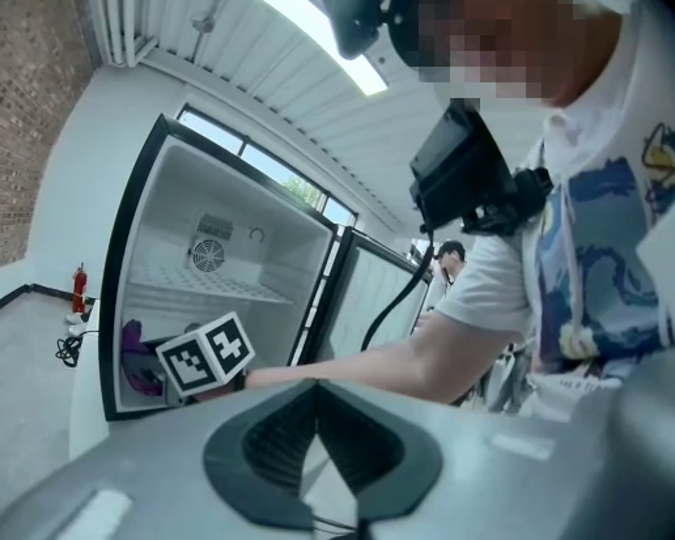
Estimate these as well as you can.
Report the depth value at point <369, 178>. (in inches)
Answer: 125.8 inches.
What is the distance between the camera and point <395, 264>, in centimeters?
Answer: Roughly 54.3 centimeters.
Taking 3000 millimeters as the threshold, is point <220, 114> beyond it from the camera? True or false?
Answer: false
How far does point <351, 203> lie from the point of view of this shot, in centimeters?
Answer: Looks like 382.0 centimeters.
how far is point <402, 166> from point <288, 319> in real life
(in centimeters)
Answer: Around 281.4 centimeters, point to point.
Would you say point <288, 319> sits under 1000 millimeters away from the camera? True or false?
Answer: true
